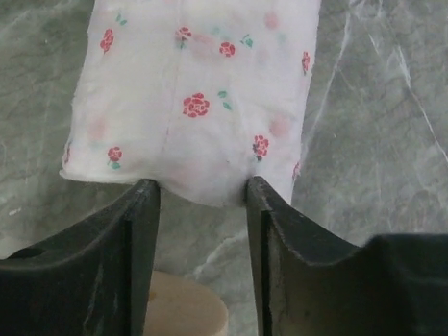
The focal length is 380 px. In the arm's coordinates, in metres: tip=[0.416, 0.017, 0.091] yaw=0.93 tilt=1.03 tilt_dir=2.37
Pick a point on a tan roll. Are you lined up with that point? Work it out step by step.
Tan roll: at (183, 327)
Spot straight below the gripper: (210, 180)
Gap right in the picture ≈ -0.011 m
Gap up in the picture ≈ -0.053 m
Picture right, in the arm's axes = (cos(yaw), sin(yaw)) = (cos(0.93), sin(0.93)) = (0.598, 0.802)
Picture up, in the arm's axes = (-sin(yaw), cos(yaw)) = (-0.802, 0.598)
Move = gap right * picture right + gap up * picture up = -0.011 * (0.598, 0.802) + (-0.053) * (-0.802, 0.598) = (0.036, -0.041) m
New position = tip + move = (0.416, 0.017) + (0.036, -0.041) = (0.452, -0.024) m
Length of the move = sqrt(0.036^2 + (-0.041)^2) = 0.055 m
Lined up (within 0.02 m)? 0.055 >= 0.02, so no
